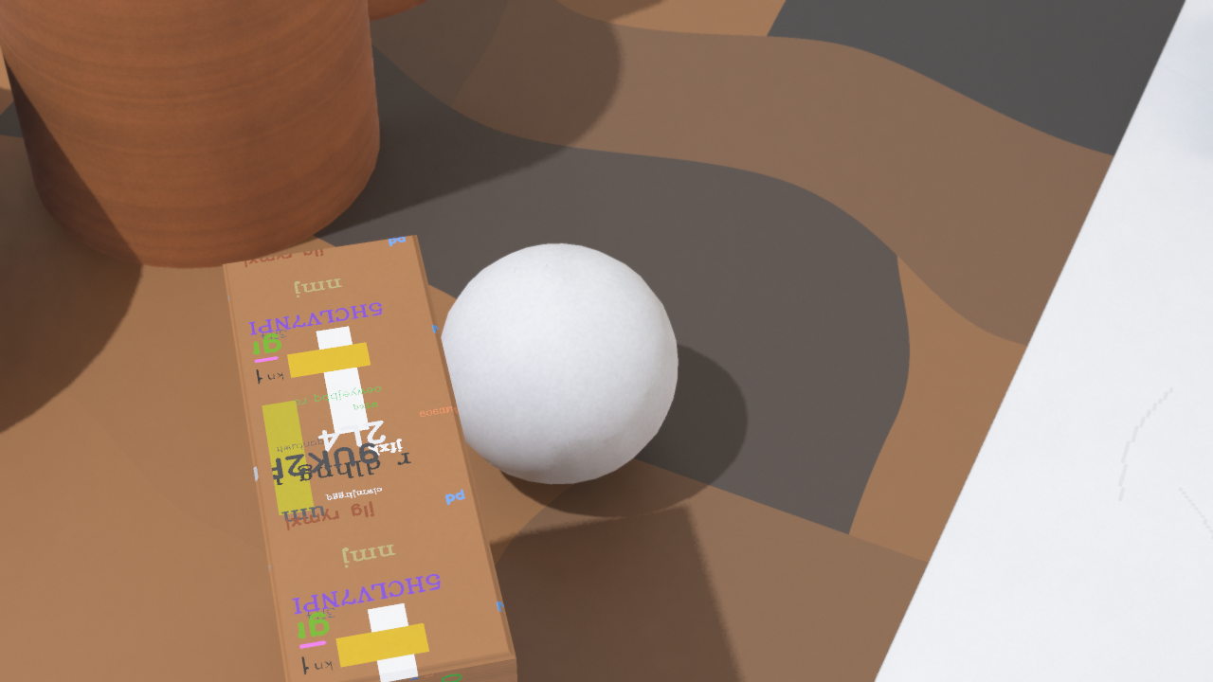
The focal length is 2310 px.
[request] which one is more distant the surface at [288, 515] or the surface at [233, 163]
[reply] surface at [233, 163]
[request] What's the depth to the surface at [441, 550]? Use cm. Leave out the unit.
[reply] 30.2
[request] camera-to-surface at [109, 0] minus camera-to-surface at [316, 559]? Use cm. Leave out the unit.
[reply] 10.7
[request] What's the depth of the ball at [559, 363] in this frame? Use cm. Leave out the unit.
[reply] 38.9
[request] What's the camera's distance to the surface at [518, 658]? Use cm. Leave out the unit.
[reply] 39.4
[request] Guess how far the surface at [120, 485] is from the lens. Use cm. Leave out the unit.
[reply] 42.0
